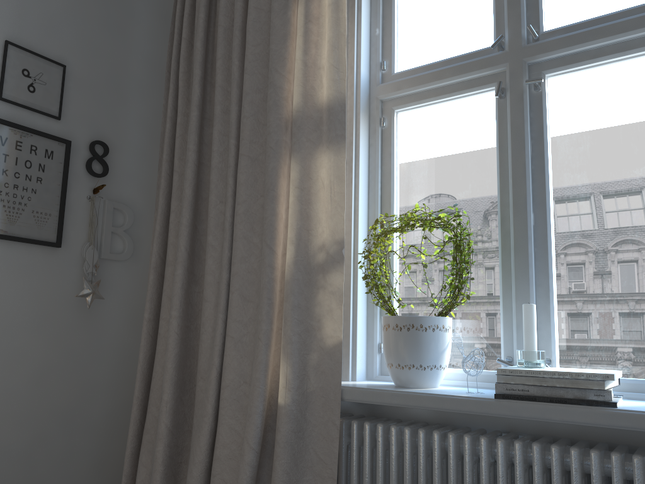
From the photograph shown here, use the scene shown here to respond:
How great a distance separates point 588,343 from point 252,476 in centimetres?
103

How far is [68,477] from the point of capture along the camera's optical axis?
6.78ft

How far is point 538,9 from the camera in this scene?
175cm

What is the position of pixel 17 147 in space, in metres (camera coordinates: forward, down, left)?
(1.98, -0.37, 1.08)

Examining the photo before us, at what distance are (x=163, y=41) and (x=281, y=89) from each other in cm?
104

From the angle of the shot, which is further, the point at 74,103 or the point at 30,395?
the point at 74,103

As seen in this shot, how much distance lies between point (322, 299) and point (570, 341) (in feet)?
2.38

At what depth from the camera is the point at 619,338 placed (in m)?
1.52

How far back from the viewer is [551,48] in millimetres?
1688

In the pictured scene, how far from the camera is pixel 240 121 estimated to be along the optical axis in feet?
6.35

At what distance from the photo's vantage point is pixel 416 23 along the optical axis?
2035 mm

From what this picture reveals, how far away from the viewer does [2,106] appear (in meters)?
1.96

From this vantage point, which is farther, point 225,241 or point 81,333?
point 81,333

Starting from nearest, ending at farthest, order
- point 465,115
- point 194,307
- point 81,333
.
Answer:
point 465,115, point 194,307, point 81,333

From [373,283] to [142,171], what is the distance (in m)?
1.23

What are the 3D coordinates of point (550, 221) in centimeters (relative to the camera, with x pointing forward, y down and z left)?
(165, -9, -68)

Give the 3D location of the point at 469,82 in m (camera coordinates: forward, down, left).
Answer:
(1.86, -0.57, -0.49)

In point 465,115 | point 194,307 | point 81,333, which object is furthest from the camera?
point 81,333

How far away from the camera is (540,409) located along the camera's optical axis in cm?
132

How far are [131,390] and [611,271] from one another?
72.4 inches

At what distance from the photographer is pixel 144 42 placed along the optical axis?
8.15 ft

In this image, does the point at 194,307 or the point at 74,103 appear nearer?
the point at 194,307

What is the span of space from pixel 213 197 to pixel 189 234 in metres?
0.15
